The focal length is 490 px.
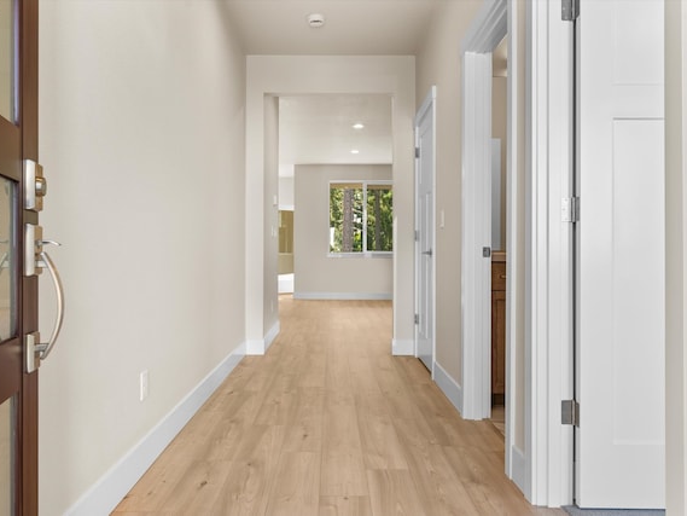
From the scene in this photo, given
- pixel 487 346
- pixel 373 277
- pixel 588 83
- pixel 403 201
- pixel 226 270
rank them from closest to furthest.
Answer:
pixel 588 83
pixel 487 346
pixel 226 270
pixel 403 201
pixel 373 277

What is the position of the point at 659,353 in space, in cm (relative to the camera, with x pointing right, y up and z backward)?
(108, -33, -173)

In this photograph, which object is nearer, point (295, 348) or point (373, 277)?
point (295, 348)

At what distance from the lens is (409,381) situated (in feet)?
11.4

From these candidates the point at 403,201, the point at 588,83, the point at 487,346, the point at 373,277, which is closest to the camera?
the point at 588,83

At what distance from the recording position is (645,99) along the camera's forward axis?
172 centimetres

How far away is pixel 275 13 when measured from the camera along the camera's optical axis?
140 inches

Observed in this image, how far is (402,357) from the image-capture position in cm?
428

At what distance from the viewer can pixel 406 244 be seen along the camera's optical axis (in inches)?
172

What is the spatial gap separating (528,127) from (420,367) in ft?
8.06

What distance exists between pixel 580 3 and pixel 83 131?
1678 millimetres

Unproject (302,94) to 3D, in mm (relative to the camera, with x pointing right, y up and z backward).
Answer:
(-372, 1472, -4460)

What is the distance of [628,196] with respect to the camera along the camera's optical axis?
172 cm

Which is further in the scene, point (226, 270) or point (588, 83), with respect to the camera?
point (226, 270)

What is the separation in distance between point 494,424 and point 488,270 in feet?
2.65

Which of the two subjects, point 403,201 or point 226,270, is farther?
point 403,201

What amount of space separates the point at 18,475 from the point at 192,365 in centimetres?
178

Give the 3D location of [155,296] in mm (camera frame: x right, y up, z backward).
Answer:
(-808, -166, -2099)

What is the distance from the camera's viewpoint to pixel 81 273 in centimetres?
146

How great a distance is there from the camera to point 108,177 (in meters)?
1.64

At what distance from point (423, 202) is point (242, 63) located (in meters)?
1.93

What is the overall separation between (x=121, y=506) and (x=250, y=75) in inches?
144

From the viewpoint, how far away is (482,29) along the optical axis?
2.38 metres
